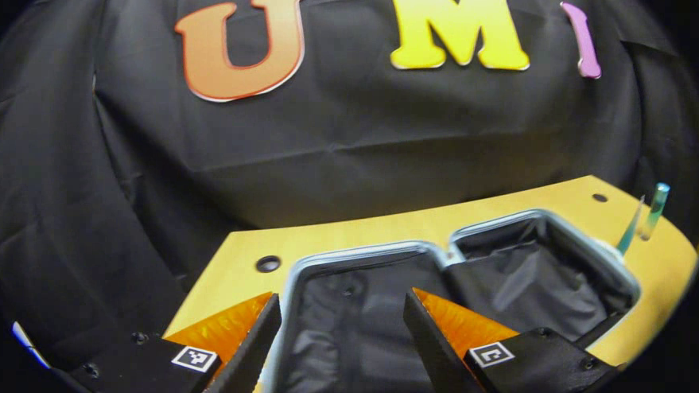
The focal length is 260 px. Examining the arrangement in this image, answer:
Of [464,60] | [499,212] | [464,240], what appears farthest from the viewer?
[499,212]

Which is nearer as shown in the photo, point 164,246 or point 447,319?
point 447,319

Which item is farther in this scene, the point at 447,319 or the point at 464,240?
the point at 464,240

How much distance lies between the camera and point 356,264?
327 mm

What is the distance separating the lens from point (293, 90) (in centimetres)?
42.7

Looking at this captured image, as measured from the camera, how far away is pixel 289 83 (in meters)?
0.420

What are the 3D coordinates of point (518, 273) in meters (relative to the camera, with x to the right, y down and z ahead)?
(0.251, 0.133, 0.300)

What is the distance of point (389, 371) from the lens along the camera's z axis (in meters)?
0.175

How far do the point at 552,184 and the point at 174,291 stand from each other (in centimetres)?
109.8

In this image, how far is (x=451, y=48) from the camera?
1.284 feet

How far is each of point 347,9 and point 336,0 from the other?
0.036 metres

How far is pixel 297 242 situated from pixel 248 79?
0.377 meters

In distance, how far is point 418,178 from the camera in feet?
1.701

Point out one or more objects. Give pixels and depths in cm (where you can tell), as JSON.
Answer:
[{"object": "teal bottle", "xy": [654, 209]}, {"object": "suitcase", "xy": [442, 260], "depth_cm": 30.2}, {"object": "blue tube", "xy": [630, 231]}, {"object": "wooden table", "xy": [347, 236], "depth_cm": 48.7}]

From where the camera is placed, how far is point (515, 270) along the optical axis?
305 mm

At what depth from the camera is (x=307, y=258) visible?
0.320 meters

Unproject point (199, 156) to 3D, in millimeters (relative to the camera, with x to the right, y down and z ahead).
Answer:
(-316, -94, 461)

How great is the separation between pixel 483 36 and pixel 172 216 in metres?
0.865
